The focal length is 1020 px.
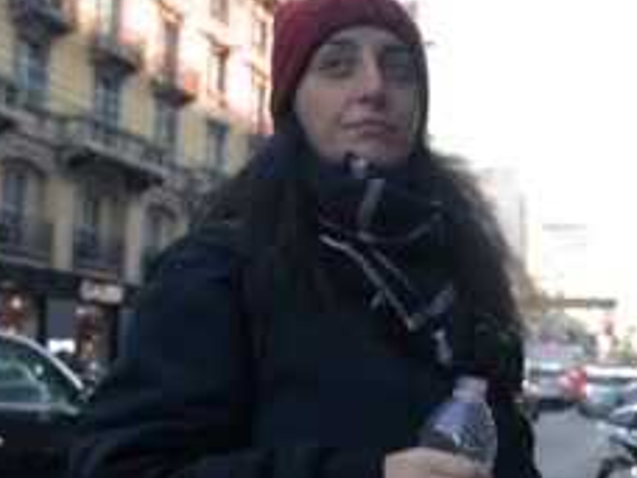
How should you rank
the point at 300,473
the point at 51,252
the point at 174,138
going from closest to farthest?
the point at 300,473 < the point at 51,252 < the point at 174,138

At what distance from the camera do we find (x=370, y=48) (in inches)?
68.8

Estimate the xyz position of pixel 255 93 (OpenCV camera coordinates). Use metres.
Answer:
(-2.61, -6.09, 42.88)

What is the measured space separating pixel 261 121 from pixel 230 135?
4.72ft

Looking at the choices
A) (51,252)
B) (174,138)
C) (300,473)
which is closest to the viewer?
(300,473)

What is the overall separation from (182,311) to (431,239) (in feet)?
1.39

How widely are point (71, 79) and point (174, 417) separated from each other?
2973 cm

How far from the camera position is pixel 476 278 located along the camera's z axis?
175 centimetres

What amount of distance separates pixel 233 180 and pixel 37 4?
27260 mm

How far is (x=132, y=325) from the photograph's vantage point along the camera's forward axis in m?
1.47

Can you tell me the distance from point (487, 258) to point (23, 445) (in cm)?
490

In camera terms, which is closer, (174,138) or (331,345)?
(331,345)

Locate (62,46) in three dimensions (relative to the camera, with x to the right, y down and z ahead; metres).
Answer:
(-7.27, -5.49, 29.41)

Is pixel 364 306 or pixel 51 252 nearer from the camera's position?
pixel 364 306

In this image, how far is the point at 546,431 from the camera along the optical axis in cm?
2020

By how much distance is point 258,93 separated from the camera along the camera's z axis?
43.1 metres

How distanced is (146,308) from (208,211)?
238 mm

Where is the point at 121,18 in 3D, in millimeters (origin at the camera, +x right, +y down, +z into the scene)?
(-6213, -6982, 32576)

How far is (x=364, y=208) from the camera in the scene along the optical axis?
1550mm

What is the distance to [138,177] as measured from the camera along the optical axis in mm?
32033

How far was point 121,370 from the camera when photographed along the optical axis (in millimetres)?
1427

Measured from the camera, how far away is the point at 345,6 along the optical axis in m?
1.78

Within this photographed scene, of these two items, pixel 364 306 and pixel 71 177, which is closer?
pixel 364 306
